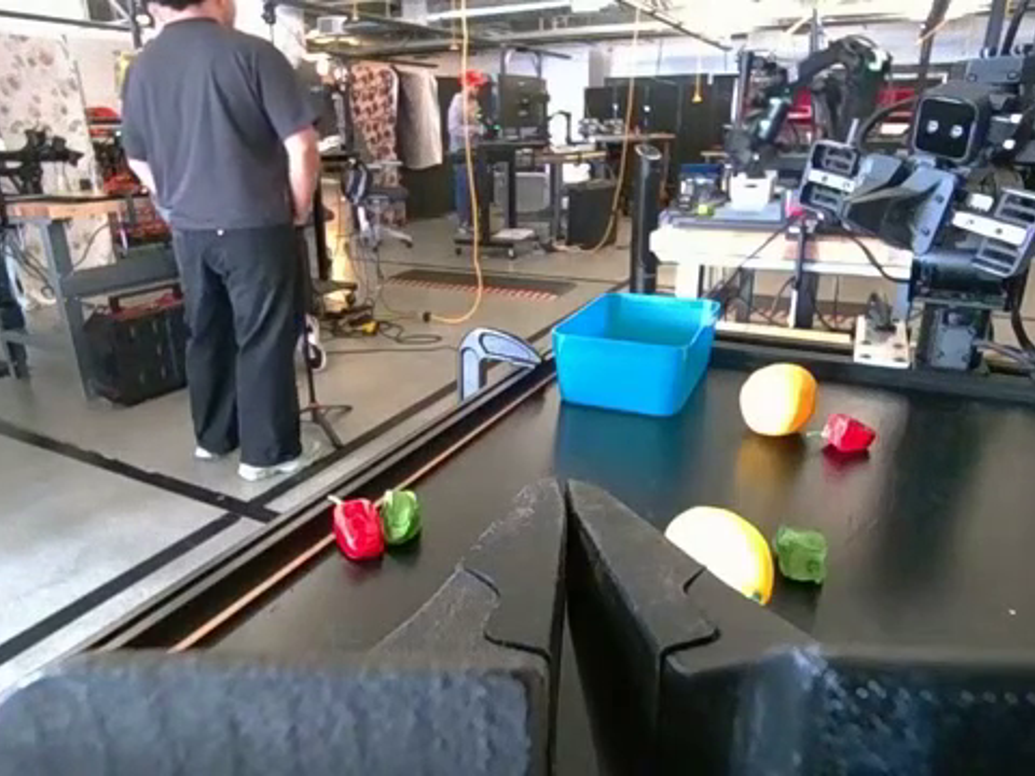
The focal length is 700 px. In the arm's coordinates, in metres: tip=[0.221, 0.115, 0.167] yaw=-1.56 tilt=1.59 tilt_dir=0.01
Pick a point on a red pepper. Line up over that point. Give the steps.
Red pepper: at (359, 529)
Going straight down, the gripper lands: below the image
Error right in the image: about -0.100 m
Error up in the image: about 0.255 m
Image right, in the arm's axes = (cos(yaw), sin(yaw)) = (cos(-1.56), sin(-1.56)) = (0.011, -1.000)
Image up, in the arm's axes = (-sin(yaw), cos(yaw)) = (1.000, 0.011)
Move = error right * image right + error up * image up = -0.100 * (0.011, -1.000) + 0.255 * (1.000, 0.011) = (0.254, 0.103) m
Goal = tip + move = (0.221, 0.115) + (0.254, 0.103) = (0.475, 0.218) m
Distance to move = sqrt(0.254^2 + 0.103^2) = 0.274 m
Lined up to begin with (within 0.02 m)? 0.274 >= 0.02, so no
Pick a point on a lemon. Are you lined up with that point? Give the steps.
Lemon: at (712, 535)
Going straight down, the gripper lands: below the image
Error right in the image: about 0.085 m
Error up in the image: about 0.202 m
Image right, in the arm's axes = (cos(yaw), sin(yaw)) = (cos(-1.56), sin(-1.56)) = (0.011, -1.000)
Image up, in the arm's axes = (-sin(yaw), cos(yaw)) = (1.000, 0.011)
Move = error right * image right + error up * image up = 0.085 * (0.011, -1.000) + 0.202 * (1.000, 0.011) = (0.203, -0.083) m
Goal = tip + move = (0.221, 0.115) + (0.203, -0.083) = (0.424, 0.032) m
Distance to move = sqrt(0.203^2 + (-0.083)^2) = 0.219 m
Lined up (within 0.02 m)? 0.219 >= 0.02, so no
